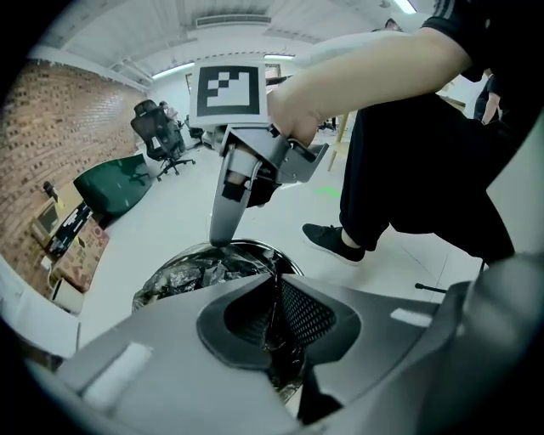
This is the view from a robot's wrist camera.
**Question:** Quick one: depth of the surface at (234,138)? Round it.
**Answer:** 10 centimetres

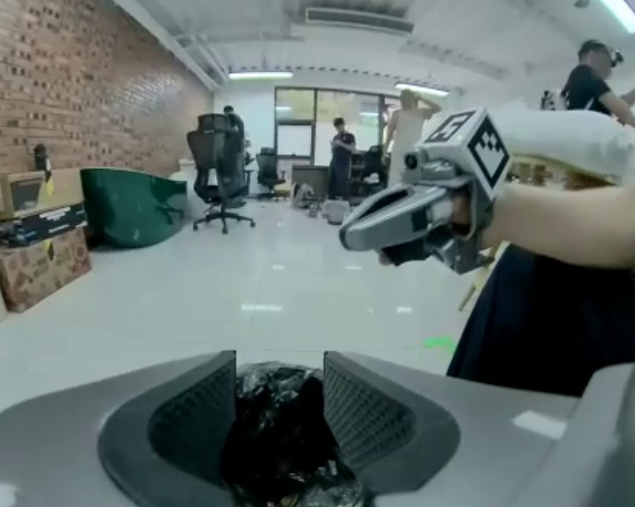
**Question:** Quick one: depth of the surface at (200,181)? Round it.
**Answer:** 208 centimetres

